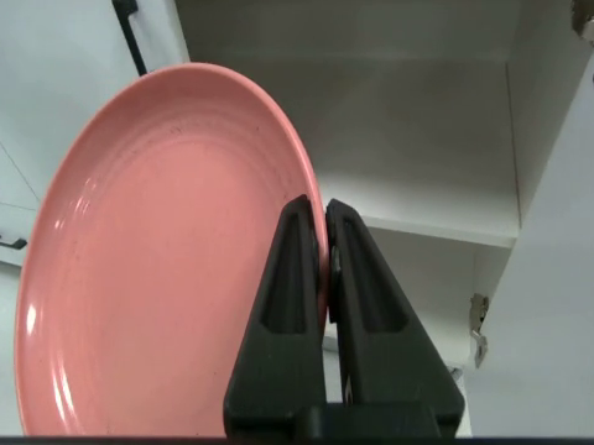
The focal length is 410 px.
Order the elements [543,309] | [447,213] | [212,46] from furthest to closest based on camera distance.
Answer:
1. [212,46]
2. [447,213]
3. [543,309]

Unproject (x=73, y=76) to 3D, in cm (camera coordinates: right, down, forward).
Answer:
(-26.1, -17.1, 46.0)

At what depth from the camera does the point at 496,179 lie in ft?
1.66

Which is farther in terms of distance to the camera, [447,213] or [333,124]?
[333,124]

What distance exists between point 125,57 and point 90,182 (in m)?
0.28

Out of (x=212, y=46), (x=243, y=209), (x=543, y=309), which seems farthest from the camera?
(x=212, y=46)

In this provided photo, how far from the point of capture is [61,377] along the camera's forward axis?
0.589 ft

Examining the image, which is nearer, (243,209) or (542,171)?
(243,209)

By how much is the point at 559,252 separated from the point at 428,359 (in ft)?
1.05

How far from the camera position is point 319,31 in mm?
831

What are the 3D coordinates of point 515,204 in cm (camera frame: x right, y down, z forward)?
(25.5, -2.1, 47.2)

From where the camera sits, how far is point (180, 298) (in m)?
0.16

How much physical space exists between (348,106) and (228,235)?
576 mm

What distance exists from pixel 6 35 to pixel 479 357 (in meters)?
0.71

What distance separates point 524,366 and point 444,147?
0.30 meters

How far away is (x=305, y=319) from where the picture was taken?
0.08 meters

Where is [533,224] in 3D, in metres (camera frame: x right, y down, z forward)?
(0.228, 0.002, 0.390)

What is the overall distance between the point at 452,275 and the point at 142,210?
66.9 cm

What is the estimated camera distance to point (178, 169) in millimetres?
173

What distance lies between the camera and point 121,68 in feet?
1.41

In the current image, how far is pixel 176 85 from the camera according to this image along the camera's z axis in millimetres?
163

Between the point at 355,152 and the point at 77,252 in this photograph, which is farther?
the point at 355,152

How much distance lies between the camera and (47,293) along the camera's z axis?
0.625 ft
